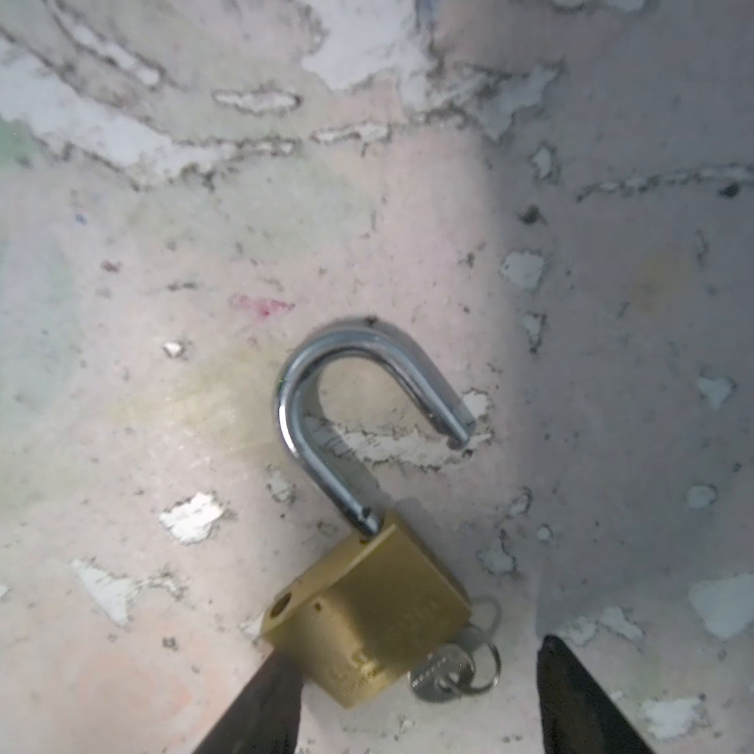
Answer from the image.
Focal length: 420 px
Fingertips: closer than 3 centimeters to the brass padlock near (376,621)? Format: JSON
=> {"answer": true}
